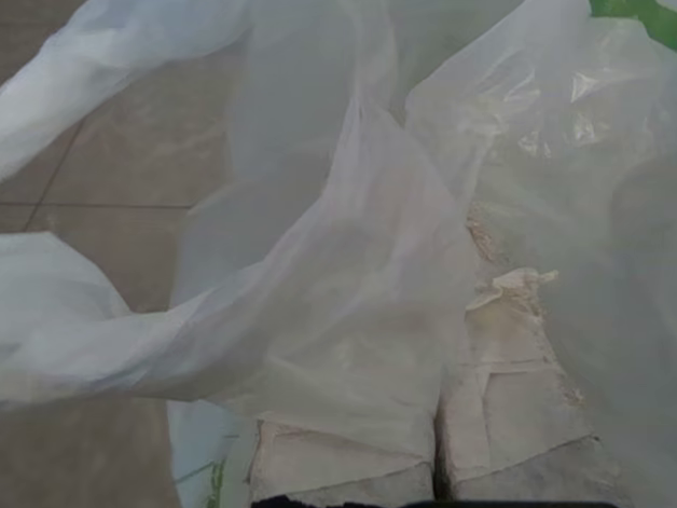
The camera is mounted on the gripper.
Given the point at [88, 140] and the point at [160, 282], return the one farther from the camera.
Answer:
The point at [88, 140].
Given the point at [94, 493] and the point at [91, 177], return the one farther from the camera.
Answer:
The point at [91, 177].
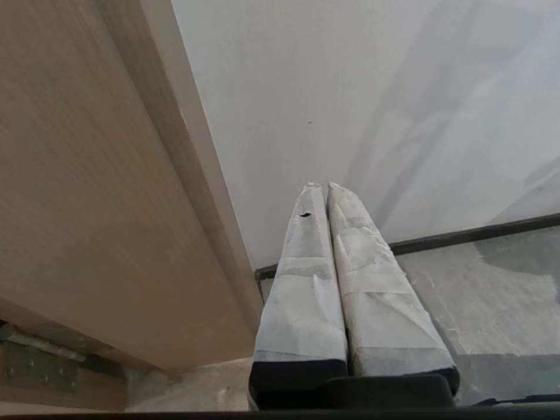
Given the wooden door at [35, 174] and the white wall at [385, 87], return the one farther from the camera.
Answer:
The white wall.
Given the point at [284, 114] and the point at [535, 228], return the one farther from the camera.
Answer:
The point at [535, 228].
